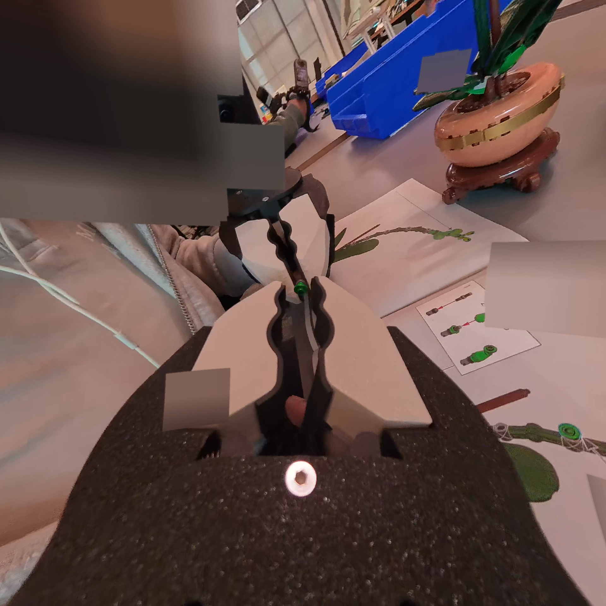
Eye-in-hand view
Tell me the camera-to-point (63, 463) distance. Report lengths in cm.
About 14.5 centimetres.

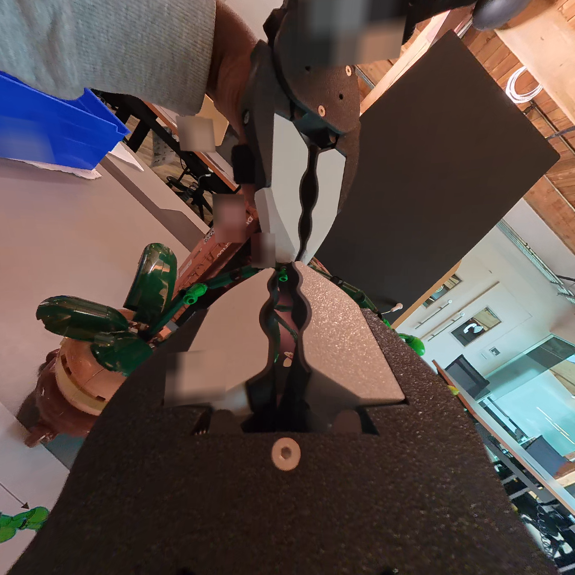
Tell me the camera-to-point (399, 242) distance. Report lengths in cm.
About 39.6 centimetres.

